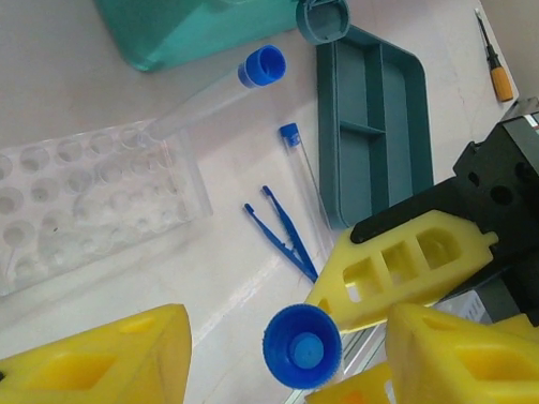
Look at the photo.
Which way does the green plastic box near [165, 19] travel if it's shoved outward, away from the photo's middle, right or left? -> left
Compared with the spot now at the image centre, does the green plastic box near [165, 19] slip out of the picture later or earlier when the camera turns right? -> earlier
